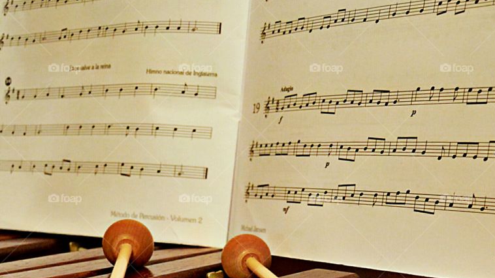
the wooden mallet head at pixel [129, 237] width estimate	3 cm
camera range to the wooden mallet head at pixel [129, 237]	62 cm
